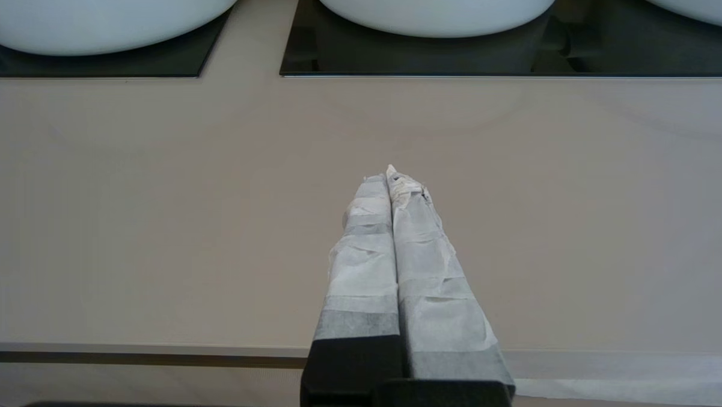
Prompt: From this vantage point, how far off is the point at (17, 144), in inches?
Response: 12.6 inches

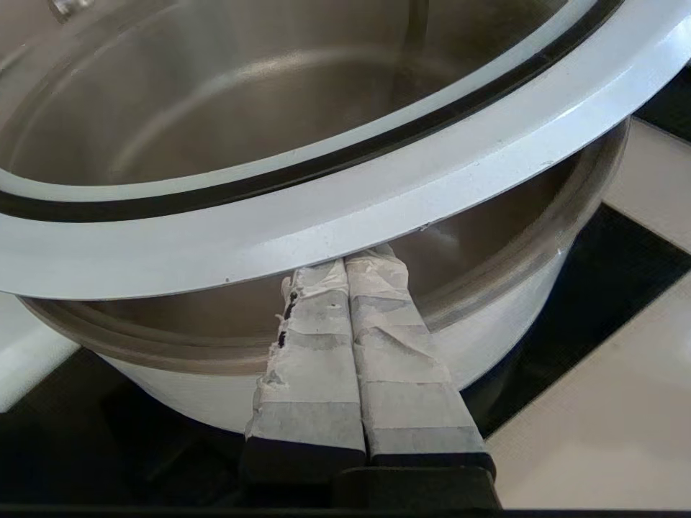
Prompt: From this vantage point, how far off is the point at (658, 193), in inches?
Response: 12.7 inches

